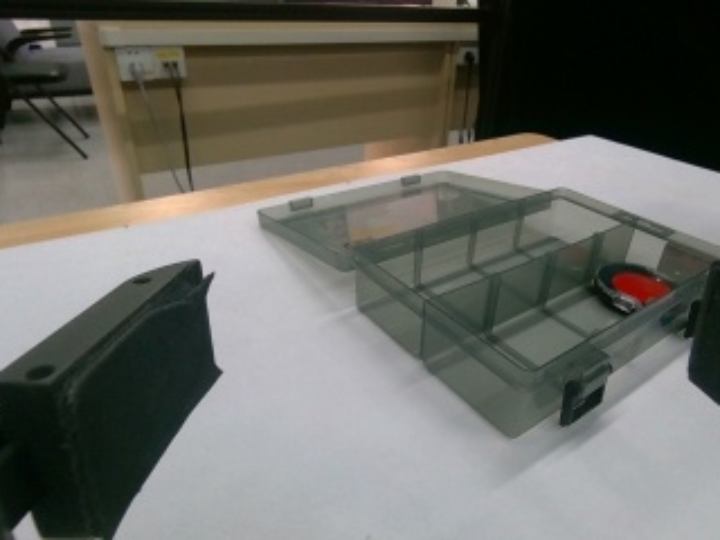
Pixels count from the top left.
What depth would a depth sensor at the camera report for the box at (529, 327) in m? 0.279 metres.
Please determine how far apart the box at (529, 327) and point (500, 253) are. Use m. approx 0.091 metres
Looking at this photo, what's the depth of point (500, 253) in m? It's 0.357 metres away.
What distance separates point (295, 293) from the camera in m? The camera is 0.313 metres from point (295, 293).
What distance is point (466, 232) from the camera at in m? 0.333 metres or so.
